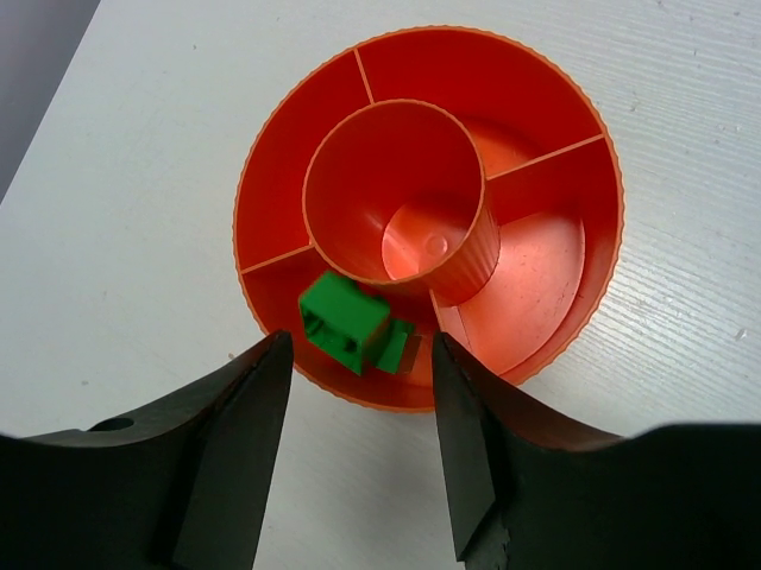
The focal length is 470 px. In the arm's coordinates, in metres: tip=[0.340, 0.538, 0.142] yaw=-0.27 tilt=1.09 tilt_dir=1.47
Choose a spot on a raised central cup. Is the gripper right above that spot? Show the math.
Raised central cup: at (464, 249)
Spot straight below the gripper: (401, 351)
Error right in the image ≈ 0.032 m
Error up in the image ≈ 0.030 m
Image right, in the arm's axes = (cos(yaw), sin(yaw)) = (cos(-0.27), sin(-0.27)) = (0.964, -0.267)
Image up, in the arm's axes = (-sin(yaw), cos(yaw)) = (0.267, 0.964)
Move = error right * image right + error up * image up = 0.032 * (0.964, -0.267) + 0.030 * (0.267, 0.964) = (0.039, 0.020) m
New position = tip + move = (0.340, 0.538) + (0.039, 0.020) = (0.379, 0.558) m
Length of the move = sqrt(0.039^2 + 0.020^2) = 0.044 m
Lined up (within 0.02 m)? 0.044 >= 0.02, so no
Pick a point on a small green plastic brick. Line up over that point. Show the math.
Small green plastic brick: at (343, 318)
Spot straight below the gripper: (401, 351)
Error right in the image ≈ -0.015 m
Error up in the image ≈ 0.012 m
Image right, in the arm's axes = (cos(yaw), sin(yaw)) = (cos(-0.27), sin(-0.27)) = (0.964, -0.267)
Image up, in the arm's axes = (-sin(yaw), cos(yaw)) = (0.267, 0.964)
Move = error right * image right + error up * image up = -0.015 * (0.964, -0.267) + 0.012 * (0.267, 0.964) = (-0.011, 0.016) m
New position = tip + move = (0.340, 0.538) + (-0.011, 0.016) = (0.329, 0.554) m
Length of the move = sqrt((-0.011)^2 + 0.016^2) = 0.019 m
Lined up to begin with (within 0.02 m)? 0.019 < 0.02, so yes
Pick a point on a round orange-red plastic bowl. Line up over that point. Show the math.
Round orange-red plastic bowl: at (524, 298)
Spot straight below the gripper: (401, 351)
Error right in the image ≈ 0.051 m
Error up in the image ≈ 0.027 m
Image right, in the arm's axes = (cos(yaw), sin(yaw)) = (cos(-0.27), sin(-0.27)) = (0.964, -0.267)
Image up, in the arm's axes = (-sin(yaw), cos(yaw)) = (0.267, 0.964)
Move = error right * image right + error up * image up = 0.051 * (0.964, -0.267) + 0.027 * (0.267, 0.964) = (0.056, 0.012) m
New position = tip + move = (0.340, 0.538) + (0.056, 0.012) = (0.396, 0.550) m
Length of the move = sqrt(0.056^2 + 0.012^2) = 0.057 m
Lined up to begin with (within 0.02 m)? 0.057 >= 0.02, so no
